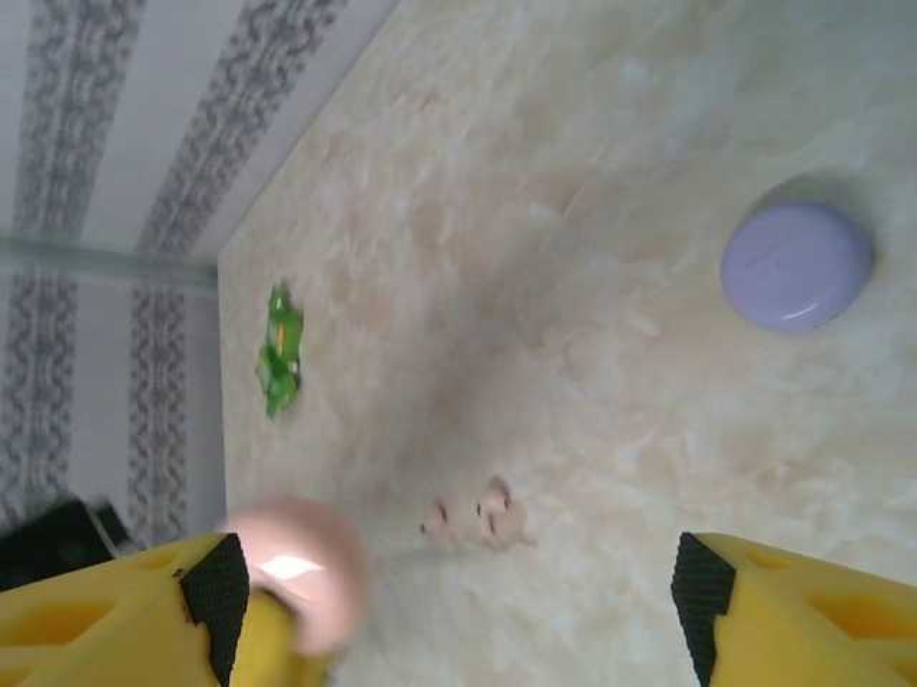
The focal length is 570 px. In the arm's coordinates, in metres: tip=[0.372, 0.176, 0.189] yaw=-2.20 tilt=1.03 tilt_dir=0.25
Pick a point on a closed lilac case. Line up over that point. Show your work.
Closed lilac case: at (797, 264)
Where the gripper would land: (844, 485)
Error right in the picture ≈ -0.002 m
Error up in the picture ≈ 0.079 m
Picture right, in the arm's axes = (cos(yaw), sin(yaw)) = (cos(-2.20), sin(-2.20)) = (-0.589, -0.808)
Picture up, in the arm's axes = (-sin(yaw), cos(yaw)) = (0.808, -0.589)
Move = error right · picture right + error up · picture up = -0.002 · (-0.589, -0.808) + 0.079 · (0.808, -0.589) = (0.065, -0.045) m
Target = tip + move = (0.372, 0.176) + (0.065, -0.045) = (0.437, 0.131) m
Length of the move = √(0.065² + (-0.045)²) = 0.079 m
Lined up already (within 0.02 m)? 0.079 ≥ 0.02, so no
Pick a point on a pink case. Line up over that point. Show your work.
Pink case: at (294, 573)
Where the gripper would land: (844, 485)
Error right in the picture ≈ -0.082 m
Error up in the picture ≈ -0.019 m
Picture right, in the arm's axes = (cos(yaw), sin(yaw)) = (cos(-2.20), sin(-2.20)) = (-0.589, -0.808)
Picture up, in the arm's axes = (-sin(yaw), cos(yaw)) = (0.808, -0.589)
Move = error right · picture right + error up · picture up = -0.082 · (-0.589, -0.808) + (-0.019) · (0.808, -0.589) = (0.033, 0.077) m
Target = tip + move = (0.372, 0.176) + (0.033, 0.077) = (0.405, 0.253) m
Length of the move = √(0.033² + 0.077²) = 0.084 m
Lined up already (within 0.02 m)? 0.084 ≥ 0.02, so no
